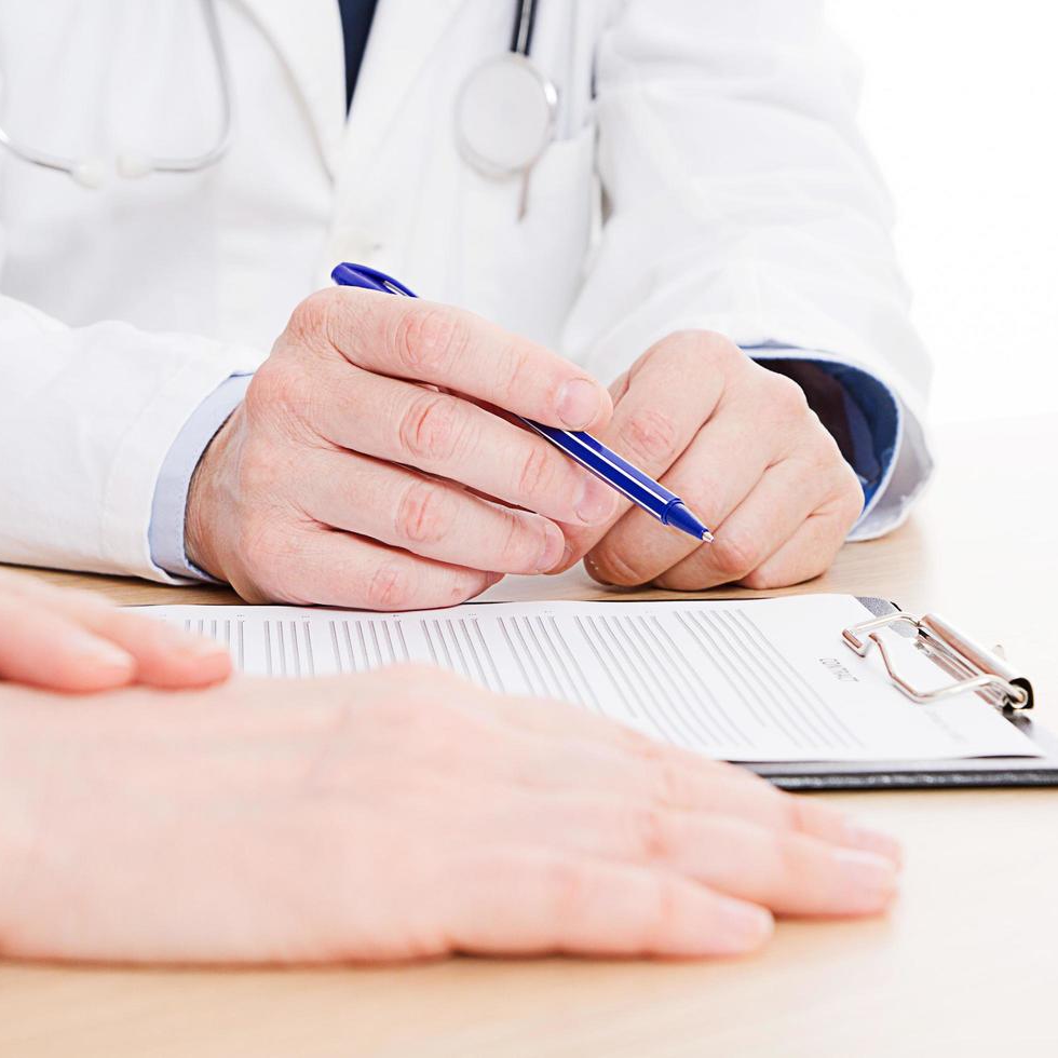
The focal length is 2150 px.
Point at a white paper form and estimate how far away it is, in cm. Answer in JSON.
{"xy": [649, 672], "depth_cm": 60.8}
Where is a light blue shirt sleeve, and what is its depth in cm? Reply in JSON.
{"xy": [182, 477], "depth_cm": 71.7}
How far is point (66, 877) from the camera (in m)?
0.47
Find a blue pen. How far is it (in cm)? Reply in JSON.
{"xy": [570, 439], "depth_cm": 64.8}
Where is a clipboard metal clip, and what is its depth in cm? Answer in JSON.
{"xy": [947, 659], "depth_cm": 61.7}
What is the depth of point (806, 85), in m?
0.94
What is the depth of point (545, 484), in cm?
64.8
